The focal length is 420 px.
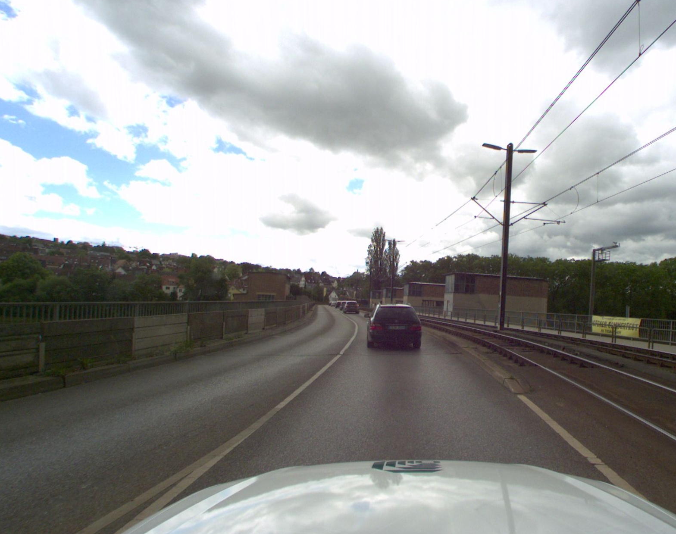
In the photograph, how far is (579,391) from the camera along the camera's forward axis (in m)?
6.08

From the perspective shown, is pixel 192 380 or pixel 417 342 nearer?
pixel 192 380

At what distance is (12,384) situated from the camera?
288 inches

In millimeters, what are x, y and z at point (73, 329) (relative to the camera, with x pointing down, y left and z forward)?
(1211, 4945, 8761)

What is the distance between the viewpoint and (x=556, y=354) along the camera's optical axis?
11206 millimetres

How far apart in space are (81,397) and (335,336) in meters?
10.8

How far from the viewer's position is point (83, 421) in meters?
5.77

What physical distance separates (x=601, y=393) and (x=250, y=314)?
13107mm

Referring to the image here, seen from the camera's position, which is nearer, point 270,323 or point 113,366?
point 113,366

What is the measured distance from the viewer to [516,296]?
5059 centimetres

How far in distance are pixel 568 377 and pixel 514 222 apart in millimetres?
14733

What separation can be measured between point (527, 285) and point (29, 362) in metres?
52.1

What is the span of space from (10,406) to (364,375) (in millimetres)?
5566

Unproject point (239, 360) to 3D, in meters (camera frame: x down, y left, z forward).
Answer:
(2.30, 2.32, 10.55)

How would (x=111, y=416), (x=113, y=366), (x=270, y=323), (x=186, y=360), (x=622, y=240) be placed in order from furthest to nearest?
(x=622, y=240), (x=270, y=323), (x=186, y=360), (x=113, y=366), (x=111, y=416)

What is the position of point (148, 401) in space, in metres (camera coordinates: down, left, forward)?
(2.04, 2.81, 6.71)

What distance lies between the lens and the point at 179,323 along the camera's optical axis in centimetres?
1192

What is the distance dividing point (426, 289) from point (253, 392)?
240 feet

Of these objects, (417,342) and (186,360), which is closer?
(186,360)

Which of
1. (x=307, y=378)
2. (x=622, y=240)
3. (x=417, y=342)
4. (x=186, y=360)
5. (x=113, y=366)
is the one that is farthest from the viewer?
(x=622, y=240)

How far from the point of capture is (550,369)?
8195 millimetres

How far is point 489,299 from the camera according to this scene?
50431 mm

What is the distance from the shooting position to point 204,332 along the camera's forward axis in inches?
516
